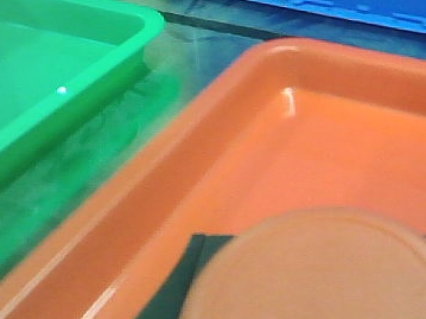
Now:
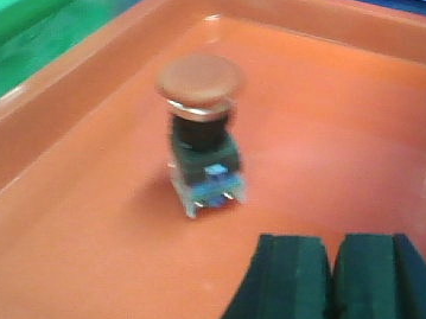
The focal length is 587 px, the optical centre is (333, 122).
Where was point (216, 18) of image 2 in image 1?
[293, 90]
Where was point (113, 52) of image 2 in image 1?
[181, 155]
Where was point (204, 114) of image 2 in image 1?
hidden
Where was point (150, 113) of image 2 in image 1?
[224, 227]
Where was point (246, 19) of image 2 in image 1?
[325, 91]
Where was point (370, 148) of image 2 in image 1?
out of view
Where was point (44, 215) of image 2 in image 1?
out of view
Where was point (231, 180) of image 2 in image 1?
out of view
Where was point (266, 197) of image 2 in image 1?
out of view
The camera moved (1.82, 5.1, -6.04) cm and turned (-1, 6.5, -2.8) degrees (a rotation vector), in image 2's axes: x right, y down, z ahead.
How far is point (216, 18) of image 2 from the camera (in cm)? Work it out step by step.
Same point in image 1: (293, 90)
Lens distortion: small
With the camera's turn undone = (293, 90) rotated by (1, -6.5, 2.8) degrees = (227, 76)
Parallax in y = 76 - 18 = 58 px
Pixels from centre = 76 - 122 = -46 px
Depth = (focal length · move down - pixels from centre · move ahead) / parallax = (587 · 5.1 - (-46) · (-6.04)) / 58 = (2993.7 - 277.84) / 58 = 2715.86 / 58 = 46.8 cm
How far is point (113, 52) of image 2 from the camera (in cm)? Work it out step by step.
Same point in image 1: (181, 155)
Lens distortion: small
With the camera's turn undone = (181, 155) rotated by (1, -6.5, 2.8) degrees = (106, 136)
Parallax in y = 136 - 52 = 84 px
Pixels from centre = 136 - 122 = 14 px
Depth = (focal length · move down - pixels from centre · move ahead) / parallax = (587 · 5.1 - 14 · (-6.04)) / 84 = (2993.7 - (-84.56)) / 84 = 3078.26 / 84 = 36.6 cm
